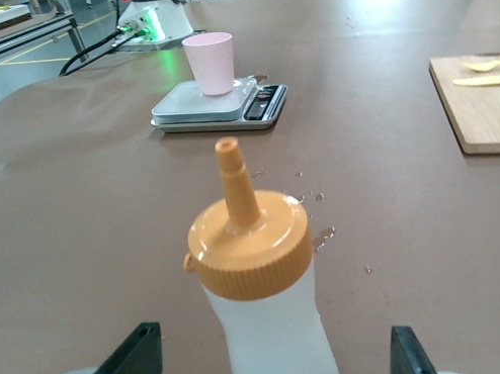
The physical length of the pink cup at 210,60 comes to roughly 9 centimetres.
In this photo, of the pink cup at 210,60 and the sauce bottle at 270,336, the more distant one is the pink cup.
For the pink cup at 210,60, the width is 6 centimetres.
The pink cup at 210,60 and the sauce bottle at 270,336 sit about 50 centimetres from each other.
